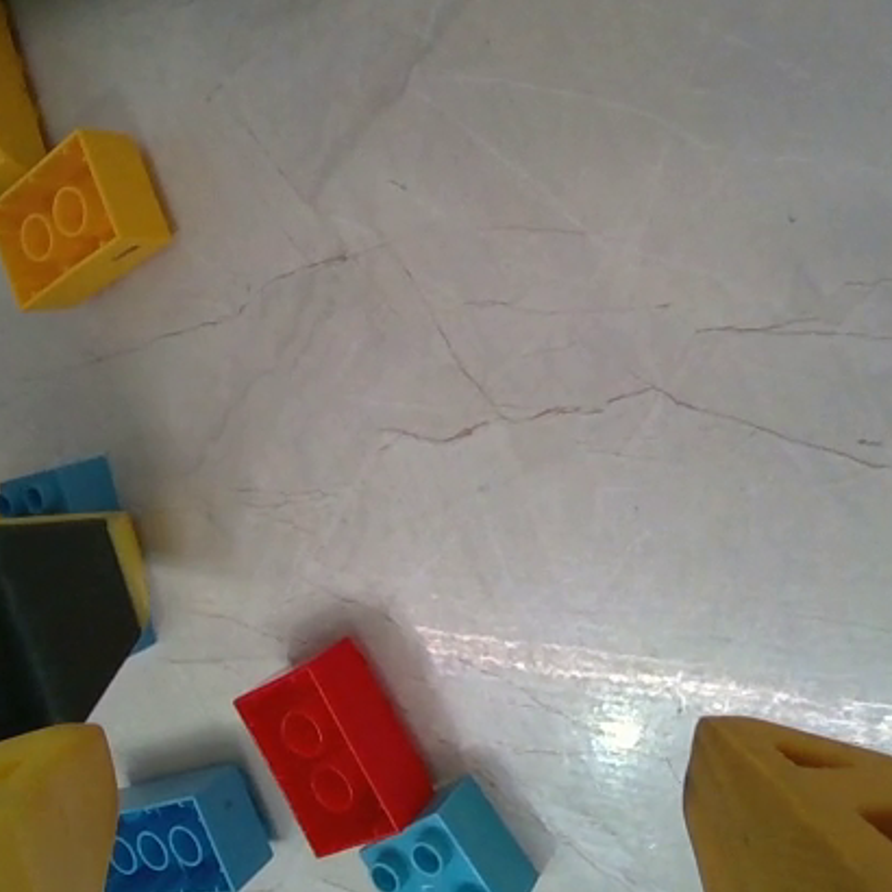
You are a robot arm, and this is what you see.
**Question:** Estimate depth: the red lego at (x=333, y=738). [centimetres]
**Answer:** 22.1 centimetres.

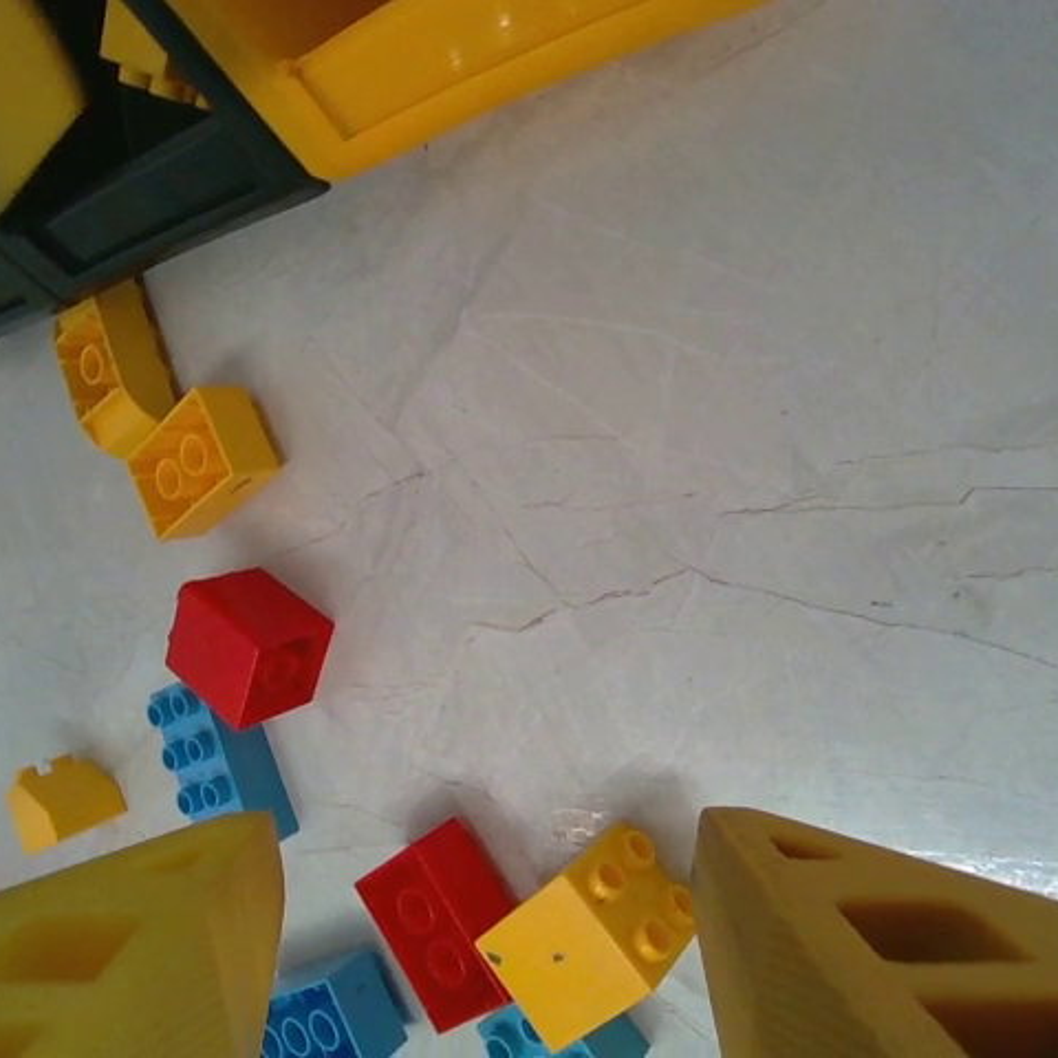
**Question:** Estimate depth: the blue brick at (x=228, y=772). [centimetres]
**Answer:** 29.0 centimetres.

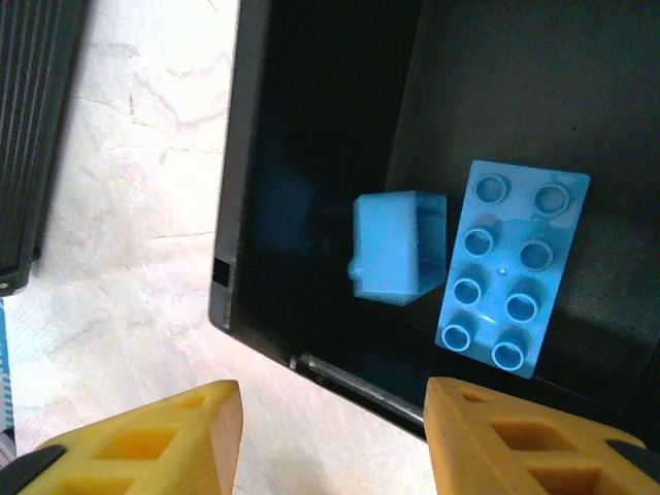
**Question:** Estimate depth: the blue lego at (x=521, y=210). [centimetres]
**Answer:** 11.6 centimetres.

